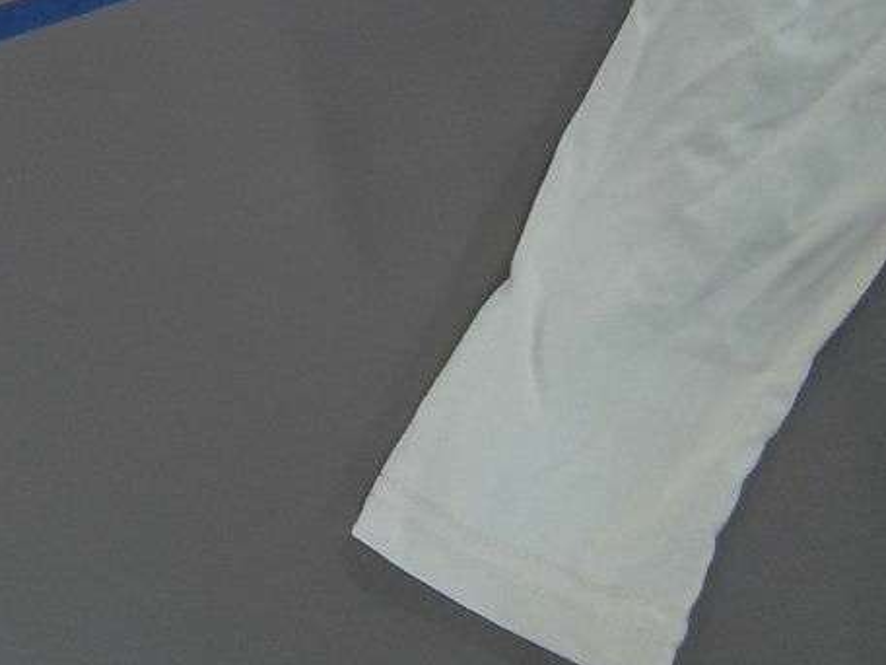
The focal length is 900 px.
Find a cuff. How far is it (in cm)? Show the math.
Pixel: (541, 570)
Endpoints: (500, 623), (532, 556)
Size in pixels = √((532 - 500)² + (623 - 556)²) = 74 px
Real size ≈ 1.8 cm
Distance = focal length × real size / size in pixels = 900 × 1.8 / 74 = 21.9 cm
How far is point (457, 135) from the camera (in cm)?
22.8
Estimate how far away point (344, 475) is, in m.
0.219
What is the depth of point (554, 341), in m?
0.222
